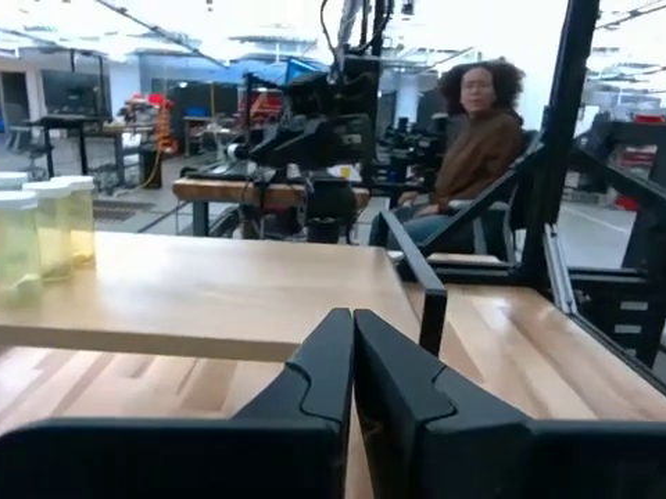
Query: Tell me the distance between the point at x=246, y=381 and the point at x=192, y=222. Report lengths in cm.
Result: 167.1 centimetres
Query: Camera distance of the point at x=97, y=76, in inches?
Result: 178.0 inches
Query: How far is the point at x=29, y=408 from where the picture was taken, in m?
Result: 0.387 metres
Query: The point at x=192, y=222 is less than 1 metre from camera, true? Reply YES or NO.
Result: NO
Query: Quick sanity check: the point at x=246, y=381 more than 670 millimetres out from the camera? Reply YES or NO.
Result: NO
